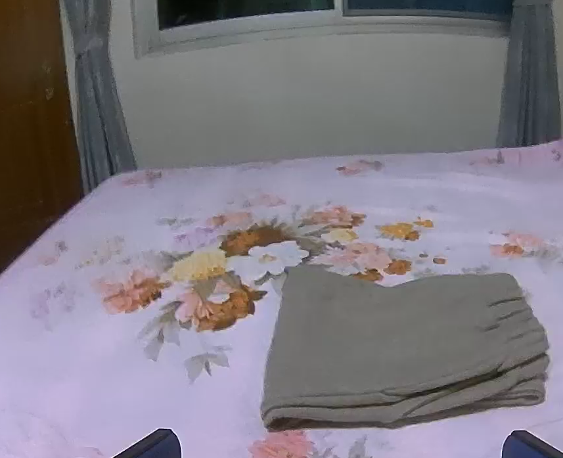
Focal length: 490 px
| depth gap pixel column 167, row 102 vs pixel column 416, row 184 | 100 cm |
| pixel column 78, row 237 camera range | 103 cm |
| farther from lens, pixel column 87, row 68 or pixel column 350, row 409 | pixel column 87, row 68 |
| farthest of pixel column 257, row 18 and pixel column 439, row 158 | pixel column 257, row 18 |
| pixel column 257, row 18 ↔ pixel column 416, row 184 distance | 130 cm |
